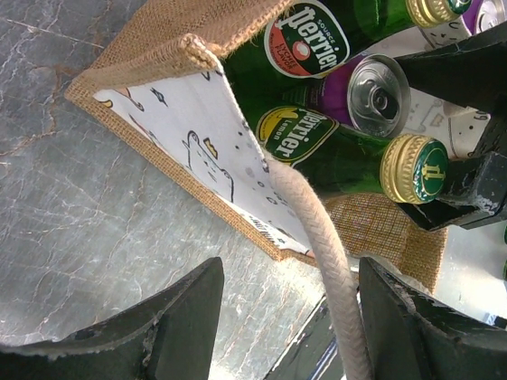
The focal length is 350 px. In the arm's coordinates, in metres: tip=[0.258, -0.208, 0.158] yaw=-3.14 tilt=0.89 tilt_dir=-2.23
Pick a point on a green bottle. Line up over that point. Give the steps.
Green bottle: pixel (312, 38)
Spot straight below the gripper: (289, 262)
Offset right in the picture ≈ 0.032 m
Offset up in the picture ≈ 0.098 m
Picture right, in the arm's axes = (cos(yaw), sin(yaw)) = (cos(-3.14), sin(-3.14)) = (-1.000, -0.002)
Picture up, in the arm's axes = (-sin(yaw), cos(yaw)) = (0.002, -1.000)
Move = offset right × picture right + offset up × picture up = 0.032 × (-1.000, -0.002) + 0.098 × (0.002, -1.000) = (-0.032, -0.098) m
Goal = tip + move = (0.258, -0.208) + (-0.032, -0.098) = (0.226, -0.306) m
Length of the move = √((-0.032)² + (-0.098)²) = 0.103 m
Lined up before moving (within 0.02 m)? 0.103 ≥ 0.02, so no
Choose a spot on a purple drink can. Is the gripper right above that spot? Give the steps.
Purple drink can: pixel (364, 94)
Spot straight below the gripper: (289, 262)
Offset right in the picture ≈ 0.084 m
Offset up in the picture ≈ 0.077 m
Picture right, in the arm's axes = (cos(yaw), sin(yaw)) = (cos(-3.14), sin(-3.14)) = (-1.000, -0.002)
Picture up, in the arm's axes = (-sin(yaw), cos(yaw)) = (0.002, -1.000)
Move = offset right × picture right + offset up × picture up = 0.084 × (-1.000, -0.002) + 0.077 × (0.002, -1.000) = (-0.084, -0.077) m
Goal = tip + move = (0.258, -0.208) + (-0.084, -0.077) = (0.174, -0.285) m
Length of the move = √((-0.084)² + (-0.077)²) = 0.114 m
Lined up (within 0.02 m)? 0.114 ≥ 0.02, so no
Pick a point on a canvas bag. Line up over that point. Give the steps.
Canvas bag: pixel (210, 147)
Spot straight below the gripper: (289, 262)
Offset right in the picture ≈ -0.021 m
Offset up in the picture ≈ 0.048 m
Picture right, in the arm's axes = (cos(yaw), sin(yaw)) = (cos(-3.14), sin(-3.14)) = (-1.000, -0.002)
Picture up, in the arm's axes = (-sin(yaw), cos(yaw)) = (0.002, -1.000)
Move = offset right × picture right + offset up × picture up = -0.021 × (-1.000, -0.002) + 0.048 × (0.002, -1.000) = (0.021, -0.048) m
Goal = tip + move = (0.258, -0.208) + (0.021, -0.048) = (0.279, -0.256) m
Length of the move = √(0.021² + (-0.048)²) = 0.052 m
Lined up before moving (within 0.02 m)? 0.052 ≥ 0.02, so no
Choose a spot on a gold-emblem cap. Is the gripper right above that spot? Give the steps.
Gold-emblem cap: pixel (414, 162)
Spot straight below the gripper: (289, 262)
Offset right in the picture ≈ 0.033 m
Offset up in the picture ≈ 0.043 m
Picture right, in the arm's axes = (cos(yaw), sin(yaw)) = (cos(-3.14), sin(-3.14)) = (-1.000, -0.002)
Picture up, in the arm's axes = (-sin(yaw), cos(yaw)) = (0.002, -1.000)
Move = offset right × picture right + offset up × picture up = 0.033 × (-1.000, -0.002) + 0.043 × (0.002, -1.000) = (-0.033, -0.043) m
Goal = tip + move = (0.258, -0.208) + (-0.033, -0.043) = (0.225, -0.251) m
Length of the move = √((-0.033)² + (-0.043)²) = 0.054 m
Lined up (within 0.02 m)? 0.054 ≥ 0.02, so no
